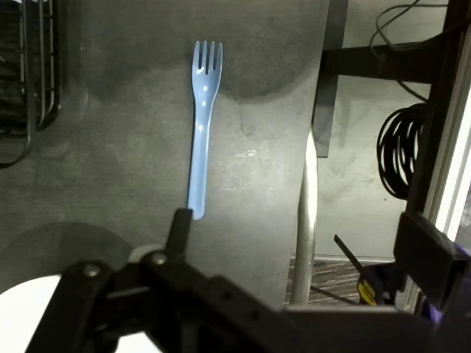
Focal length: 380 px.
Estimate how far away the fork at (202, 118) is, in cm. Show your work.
Real span ≈ 17.0 cm
Edge pixels: (195, 219), (208, 47)
Span in the image = √((208 − 195)² + (219 − 47)²) = 172 px
Distance = focal length × real span ÷ span in the image = 380 × 17.0 ÷ 172 = 37.6 cm
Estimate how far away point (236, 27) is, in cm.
34.6
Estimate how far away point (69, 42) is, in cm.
34.2
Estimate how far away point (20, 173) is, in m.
0.374
